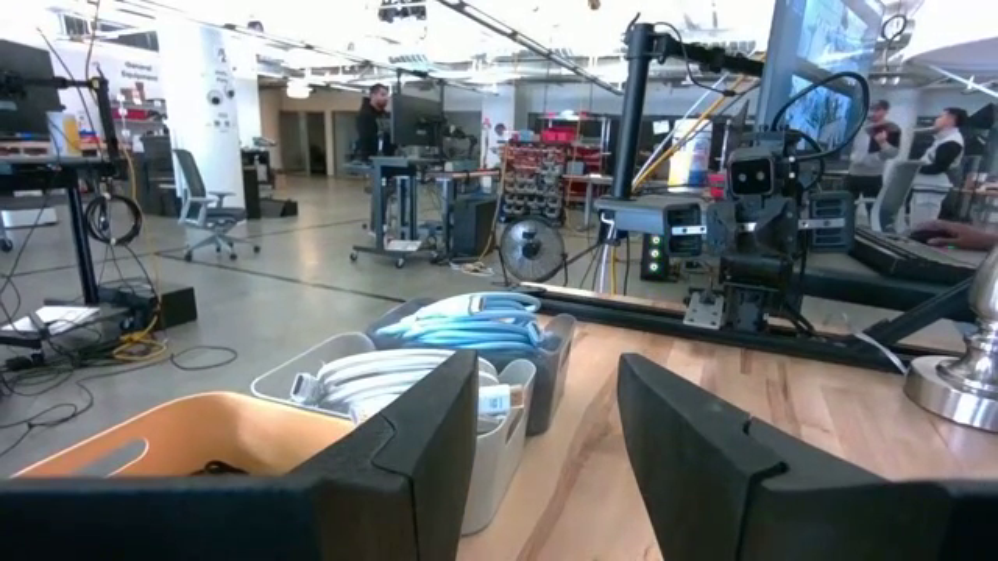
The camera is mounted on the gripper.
Q: How should the TCP move vertically in its camera image, up or down, to point straight at the white bin at [364, 379]?
A: down
Q: If you want to line up with the white bin at [364, 379], is it a left or a right move?
A: left
Q: Looking down the gripper's axis, how far ahead of the tips is the white bin at [364, 379]? Use cm.
A: 20.7 cm
